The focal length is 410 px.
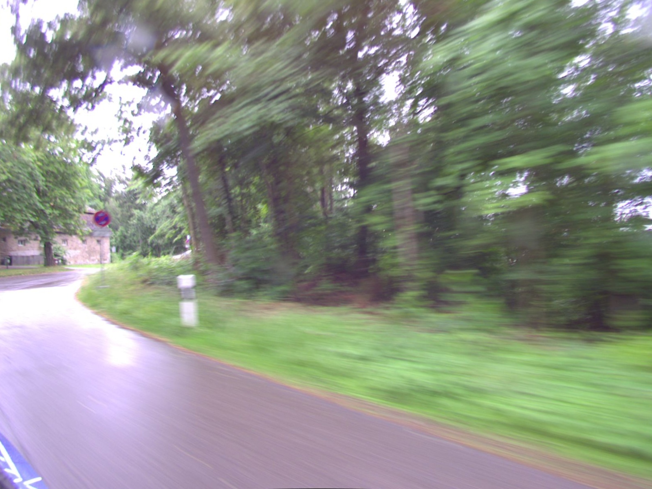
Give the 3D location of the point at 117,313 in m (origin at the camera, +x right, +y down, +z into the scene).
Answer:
(-5.00, 1.62, 9.70)

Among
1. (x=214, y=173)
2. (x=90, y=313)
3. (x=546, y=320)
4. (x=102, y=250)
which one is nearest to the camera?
(x=546, y=320)

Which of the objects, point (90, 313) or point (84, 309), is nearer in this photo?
point (90, 313)

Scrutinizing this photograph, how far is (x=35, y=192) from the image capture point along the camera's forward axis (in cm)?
3695

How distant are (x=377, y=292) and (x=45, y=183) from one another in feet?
130

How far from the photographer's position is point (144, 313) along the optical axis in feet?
31.8

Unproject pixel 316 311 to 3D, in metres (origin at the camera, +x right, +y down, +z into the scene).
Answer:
(-0.24, 1.75, 11.02)

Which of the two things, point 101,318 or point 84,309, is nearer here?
point 101,318

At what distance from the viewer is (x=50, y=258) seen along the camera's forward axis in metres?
41.3

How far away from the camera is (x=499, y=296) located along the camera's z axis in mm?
10095

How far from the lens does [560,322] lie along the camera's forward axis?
8.12 meters

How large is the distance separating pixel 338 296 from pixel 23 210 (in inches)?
1360

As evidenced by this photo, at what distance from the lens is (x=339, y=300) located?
11616mm

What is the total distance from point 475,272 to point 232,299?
884 centimetres

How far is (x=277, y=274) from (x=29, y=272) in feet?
142

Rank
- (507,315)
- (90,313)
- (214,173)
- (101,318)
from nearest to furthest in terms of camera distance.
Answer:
(507,315), (101,318), (90,313), (214,173)

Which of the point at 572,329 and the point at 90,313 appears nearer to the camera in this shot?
the point at 572,329

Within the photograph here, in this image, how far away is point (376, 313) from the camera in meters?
10.2

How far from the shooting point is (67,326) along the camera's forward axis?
9.33 meters

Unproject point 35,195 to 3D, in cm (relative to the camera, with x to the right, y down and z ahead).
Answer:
(-2920, -477, 4065)

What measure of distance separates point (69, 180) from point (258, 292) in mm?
41723

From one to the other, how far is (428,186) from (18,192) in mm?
43325

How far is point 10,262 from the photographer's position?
145 feet
